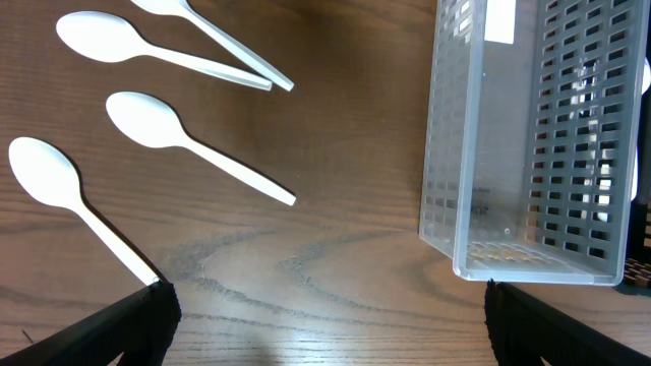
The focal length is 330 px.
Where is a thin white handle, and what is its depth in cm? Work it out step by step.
Position in the image: (231, 167)
Edges: (186, 143), (294, 200)
Apparent span = √((294 - 186)² + (200 - 143)²) = 122 px
True span ≈ 10.0 cm
Distance from the camera = focal length · true span / apparent span = 330 · 10.0 / 122 = 27.0 cm
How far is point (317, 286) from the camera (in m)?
0.289
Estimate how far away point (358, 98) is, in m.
0.290
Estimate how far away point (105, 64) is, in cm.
25.8
